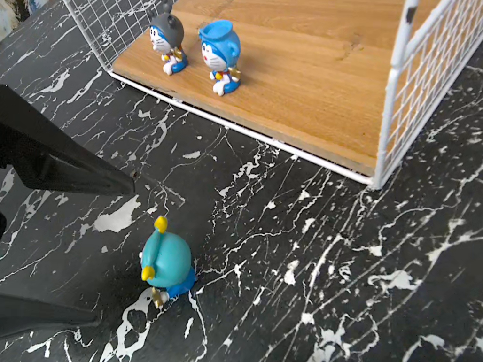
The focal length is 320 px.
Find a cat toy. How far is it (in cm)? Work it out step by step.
Pixel: (166, 30)
Edges: (150, 37), (184, 31)
Span in the image = sqrt((184 - 150)^2 + (37 - 31)^2) = 35 px
Actual span: about 2.9 cm
Depth = focal length * actual span / span in the image = 320 * 2.9 / 35 = 26.5 cm
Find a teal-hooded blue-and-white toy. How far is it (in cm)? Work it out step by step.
Pixel: (169, 272)
Edges: (142, 270), (188, 246)
Span in the image = sqrt((188 - 142)^2 + (270 - 246)^2) = 52 px
Actual span: about 2.7 cm
Depth = focal length * actual span / span in the image = 320 * 2.7 / 52 = 16.6 cm
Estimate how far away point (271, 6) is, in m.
0.30
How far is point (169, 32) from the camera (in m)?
0.26
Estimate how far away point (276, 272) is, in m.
0.19
